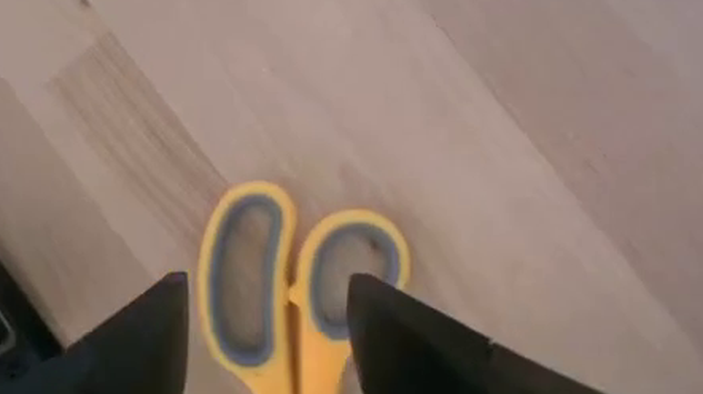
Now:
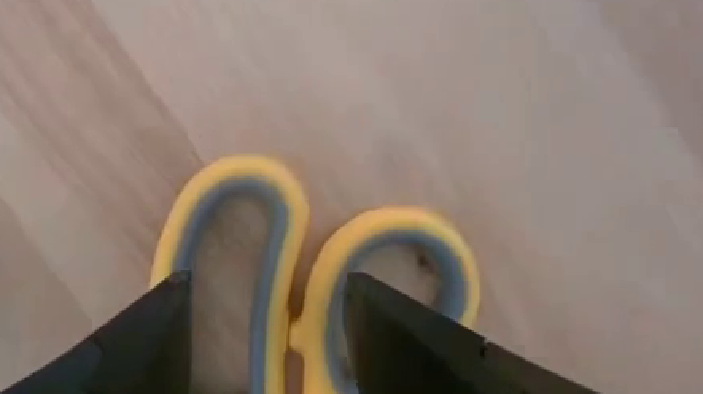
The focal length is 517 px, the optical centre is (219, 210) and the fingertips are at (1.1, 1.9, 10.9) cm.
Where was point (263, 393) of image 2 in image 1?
[272, 333]
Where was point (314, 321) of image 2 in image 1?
[303, 284]
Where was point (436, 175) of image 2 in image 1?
[379, 187]
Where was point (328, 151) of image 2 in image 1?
[308, 176]
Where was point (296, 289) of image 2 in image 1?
[290, 265]
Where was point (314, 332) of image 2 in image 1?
[304, 291]
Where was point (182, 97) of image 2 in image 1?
[215, 148]
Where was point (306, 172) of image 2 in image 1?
[295, 189]
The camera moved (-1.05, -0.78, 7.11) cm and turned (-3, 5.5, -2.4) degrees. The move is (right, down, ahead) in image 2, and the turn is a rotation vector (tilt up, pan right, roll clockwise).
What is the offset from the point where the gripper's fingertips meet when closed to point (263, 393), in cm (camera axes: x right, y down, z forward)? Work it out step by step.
Same point in image 1: (272, 333)
Lens distortion: small
Corrected for the turn = (272, 333) rotated by (3, -5.5, 2.4) degrees = (217, 305)
Shift in y = 305 − 393 = -88 px
Pixels from centre = 305 − 210 = 95 px
Depth = (focal length × move down − pixels from centre × move ahead) ÷ shift = (517 × (-0.78) − 95 × 7.11) ÷ (-88) = (-403.26 − 675.45) ÷ (-88) = -1078.71 ÷ (-88) = 12.3 cm
Right of the camera = (x − centre x) × depth ÷ focal length = (263 − 219) × 12.3 ÷ 517 = 1.0 cm
Down from the camera = (y − centre y) × depth ÷ focal length = (393 − 210) × 12.3 ÷ 517 = 4.4 cm
From the fingertips = (right, down, depth) − fingertips = (1.0, 4.4, 12.3) − (1.1, 1.9, 10.9) = (-0.1, 2.5, 1.4) cm
Between the fingers? no
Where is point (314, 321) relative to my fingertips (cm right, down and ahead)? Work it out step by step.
Same point in image 1: (303, 284)
Lens distortion: small
Corrected for the turn = (303, 284) rotated by (3, -5.5, 2.4) degrees = (250, 258)
Shift in x = 250 − 314 = -64 px
Pixels from centre = 250 − 219 = 31 px
Depth = (focal length × move right − pixels from centre × move ahead) ÷ shift = (517 × (-1.05) − 31 × 7.11) ÷ (-64) = (-542.85 − 220.41) ÷ (-64) = -763.26 ÷ (-64) = 11.9 cm
Right of the camera = (x − centre x) × depth ÷ focal length = (314 − 219) × 11.9 ÷ 517 = 2.2 cm
Down from the camera = (y − centre y) × depth ÷ focal length = (321 − 210) × 11.9 ÷ 517 = 2.6 cm
From the fingertips = (right, down, depth) − fingertips = (2.2, 2.6, 11.9) − (1.1, 1.9, 10.9) = (1.1, 0.7, 1.0) cm
Between the fingers? maybe
